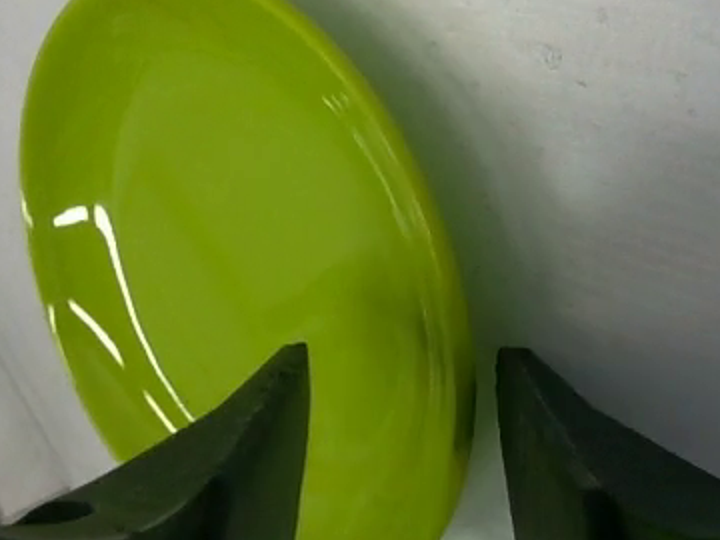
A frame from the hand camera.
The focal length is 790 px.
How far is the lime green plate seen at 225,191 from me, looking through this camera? 17.8 cm
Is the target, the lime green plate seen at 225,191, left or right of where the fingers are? Left
